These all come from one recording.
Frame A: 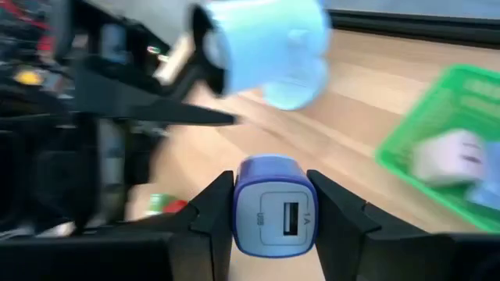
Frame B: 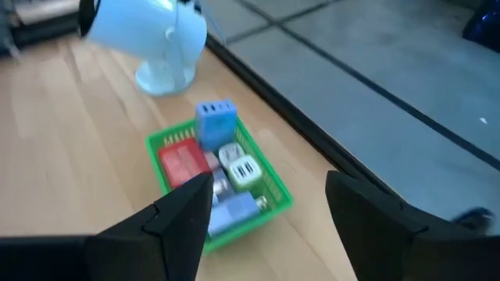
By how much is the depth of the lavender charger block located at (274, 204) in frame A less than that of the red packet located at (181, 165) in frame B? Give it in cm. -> 19.3 cm
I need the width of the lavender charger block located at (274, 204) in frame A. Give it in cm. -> 2.8 cm
